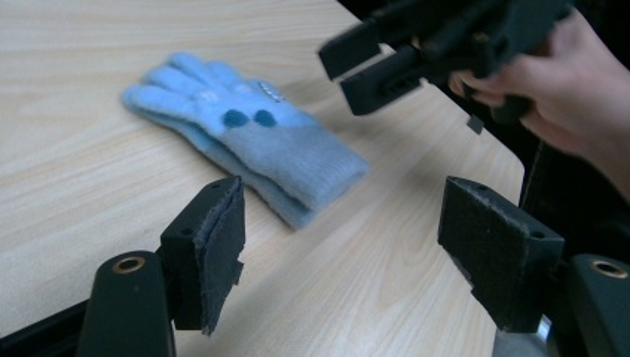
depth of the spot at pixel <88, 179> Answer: 0.140 m
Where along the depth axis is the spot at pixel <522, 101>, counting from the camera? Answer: 0.209 m
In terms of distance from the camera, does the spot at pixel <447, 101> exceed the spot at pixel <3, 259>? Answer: yep
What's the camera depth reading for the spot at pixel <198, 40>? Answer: 0.245 m
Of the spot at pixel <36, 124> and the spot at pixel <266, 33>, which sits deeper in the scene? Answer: the spot at pixel <266, 33>
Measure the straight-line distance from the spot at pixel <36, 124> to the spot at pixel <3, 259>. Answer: 0.065 m
